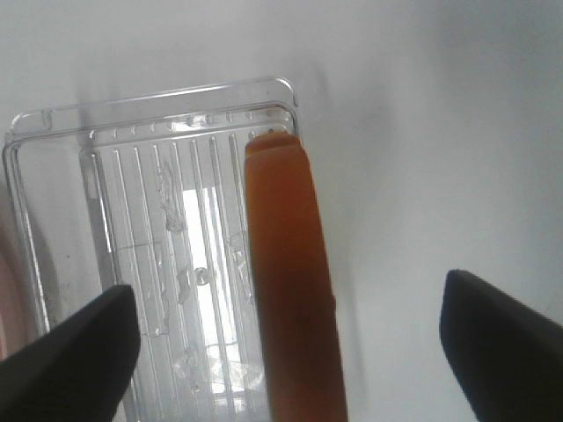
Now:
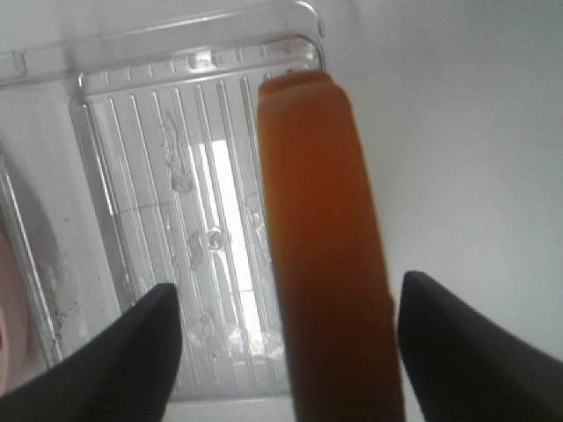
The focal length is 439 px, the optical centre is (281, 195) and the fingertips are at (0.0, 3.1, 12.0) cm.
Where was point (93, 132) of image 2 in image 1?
[99, 178]
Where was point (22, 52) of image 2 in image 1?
[49, 111]
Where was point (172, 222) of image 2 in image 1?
[164, 259]
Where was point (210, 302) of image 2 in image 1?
[195, 335]
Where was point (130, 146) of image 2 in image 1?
[131, 190]
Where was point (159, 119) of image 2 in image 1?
[158, 167]
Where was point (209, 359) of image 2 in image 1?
[192, 389]
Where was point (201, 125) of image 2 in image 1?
[194, 173]
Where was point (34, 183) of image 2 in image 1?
[45, 222]
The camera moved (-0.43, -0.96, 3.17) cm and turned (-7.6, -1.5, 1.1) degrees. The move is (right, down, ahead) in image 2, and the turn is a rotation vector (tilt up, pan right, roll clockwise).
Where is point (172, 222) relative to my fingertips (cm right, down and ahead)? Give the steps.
Match in image 1: (164, 259)
Lens distortion: small
Without the rotation = (164, 259) rotated by (7.6, 1.5, -1.1) degrees = (178, 202)
Disparity in y = 202 - 222 = -20 px
Pixels from centre = 202 - 195 = 7 px
Depth = (focal length * move down - pixels from centre * move ahead) / disparity = (439 * (-0.96) - 7 * 3.17) / (-20) = (-421.44 - 22.19) / (-20) = -443.63 / (-20) = 22.2 cm
Right of the camera = (x - centre x) * depth / focal length = (172 - 281) * 22.2 / 439 = -5.5 cm
Down from the camera = (y - centre y) * depth / focal length = (222 - 195) * 22.2 / 439 = 1.4 cm
From the fingertips = (right, down, depth) - fingertips = (-5.5, 1.4, 22.2) - (0.0, 3.1, 12.0) = (-5.5, -1.7, 10.2) cm
Between the fingers? no
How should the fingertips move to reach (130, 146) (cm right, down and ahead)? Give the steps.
Match in image 1: (131, 190)
Lens distortion: small
Without the rotation = (131, 190) rotated by (7.6, 1.5, -1.1) degrees = (142, 134)
Disparity in x = 142 - 130 = 12 px
Pixels from centre = 142 - 281 = -139 px
Depth = (focal length * move right - pixels from centre * move ahead) / disparity = (439 * (-0.43) - (-139) * 3.17) / 12 = (-188.77 - (-440.63)) / 12 = 251.86 / 12 = 21.0 cm
Right of the camera = (x - centre x) * depth / focal length = (130 - 281) * 21.0 / 439 = -7.2 cm
Down from the camera = (y - centre y) * depth / focal length = (146 - 195) * 21.0 / 439 = -2.3 cm
From the fingertips = (right, down, depth) - fingertips = (-7.2, -2.3, 21.0) - (0.0, 3.1, 12.0) = (-7.2, -5.4, 9.0) cm
Between the fingers? no
